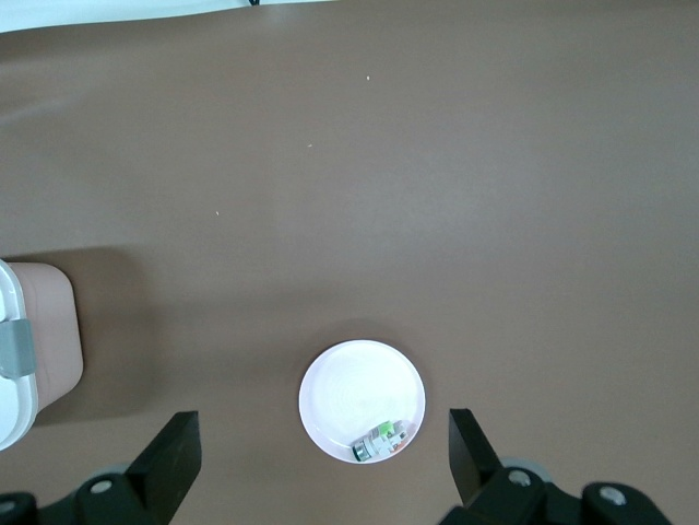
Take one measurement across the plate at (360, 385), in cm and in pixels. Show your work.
Real size ≈ 18.3 cm
Opposite edges: (299, 402), (424, 402)
Size in the image = 424 - 299 = 125 px
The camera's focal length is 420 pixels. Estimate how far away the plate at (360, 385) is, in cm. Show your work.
Distance = focal length * real size / size in the image = 420 * 18.3 / 125 = 61.5 cm
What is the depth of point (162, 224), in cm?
62.1
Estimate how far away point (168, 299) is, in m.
0.63
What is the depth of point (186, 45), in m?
0.61
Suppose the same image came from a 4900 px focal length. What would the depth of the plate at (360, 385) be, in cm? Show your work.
Distance = focal length * real size / size in the image = 4900 * 18.3 / 125 = 717.4 cm
